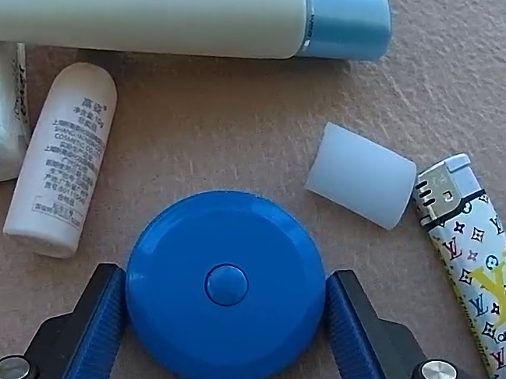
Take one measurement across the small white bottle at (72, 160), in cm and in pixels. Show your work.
Actual size ≈ 2.0 cm
Opposite edges: (28, 147), (100, 169)
Size in pixels = √((100 − 28)² + (169 − 147)²) = 75 px
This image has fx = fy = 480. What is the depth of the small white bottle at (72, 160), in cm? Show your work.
Distance = focal length × actual size ÷ size in pixels = 480 × 2.0 ÷ 75 = 12.8 cm
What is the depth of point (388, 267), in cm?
12.8
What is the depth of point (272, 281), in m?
0.110
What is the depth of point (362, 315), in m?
0.097
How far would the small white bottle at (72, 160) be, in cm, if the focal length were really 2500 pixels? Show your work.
Distance = focal length × actual size ÷ size in pixels = 2500 × 2.0 ÷ 75 = 66.7 cm
